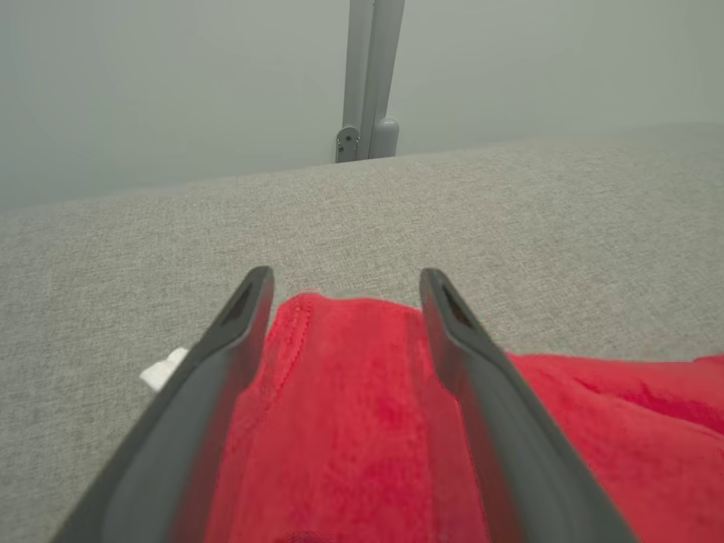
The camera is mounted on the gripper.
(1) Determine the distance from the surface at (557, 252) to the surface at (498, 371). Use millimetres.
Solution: 170 mm
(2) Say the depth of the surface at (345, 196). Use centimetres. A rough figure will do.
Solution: 25 cm
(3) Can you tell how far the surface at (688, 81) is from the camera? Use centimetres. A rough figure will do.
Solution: 69 cm
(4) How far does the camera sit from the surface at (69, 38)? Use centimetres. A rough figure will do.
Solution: 35 cm
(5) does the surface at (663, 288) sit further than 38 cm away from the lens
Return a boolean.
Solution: false
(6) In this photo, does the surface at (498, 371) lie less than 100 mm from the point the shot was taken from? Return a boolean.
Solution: true
